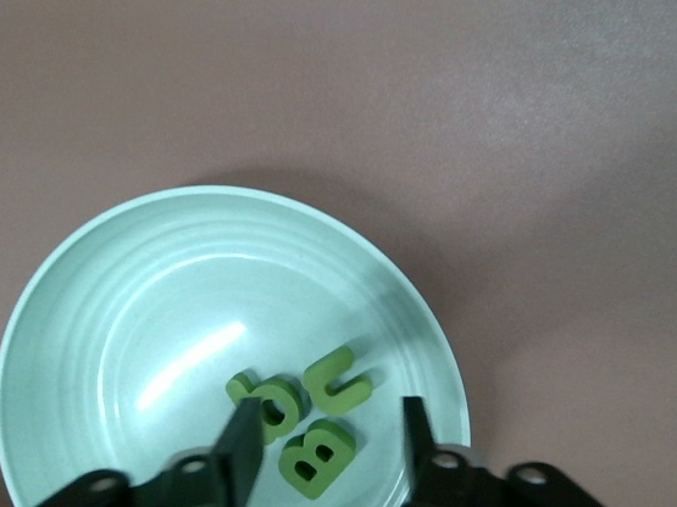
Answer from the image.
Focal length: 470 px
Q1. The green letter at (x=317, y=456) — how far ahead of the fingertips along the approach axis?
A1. 1.3 inches.

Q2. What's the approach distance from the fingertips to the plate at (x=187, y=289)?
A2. 1.9 inches.

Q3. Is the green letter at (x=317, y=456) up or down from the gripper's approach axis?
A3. Down.

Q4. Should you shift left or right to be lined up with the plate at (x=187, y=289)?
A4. Left.

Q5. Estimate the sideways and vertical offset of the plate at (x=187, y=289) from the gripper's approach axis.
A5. Left by 2.6 inches, up by 1.4 inches.

